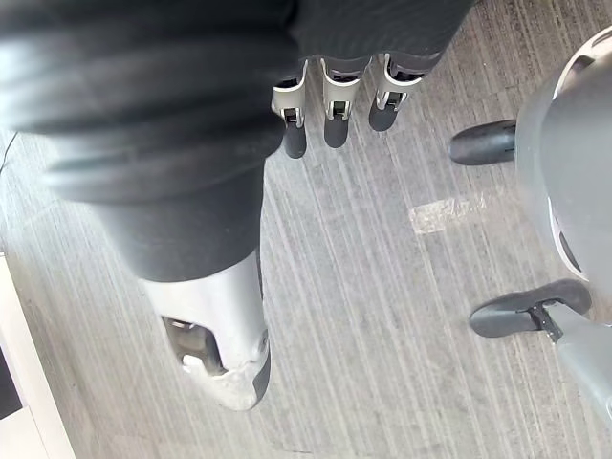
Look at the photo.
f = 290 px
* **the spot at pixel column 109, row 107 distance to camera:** 4 cm
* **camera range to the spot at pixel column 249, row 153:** 6 cm
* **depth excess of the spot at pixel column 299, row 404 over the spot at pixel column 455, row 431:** 17 cm
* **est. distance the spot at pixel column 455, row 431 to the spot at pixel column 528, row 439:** 13 cm
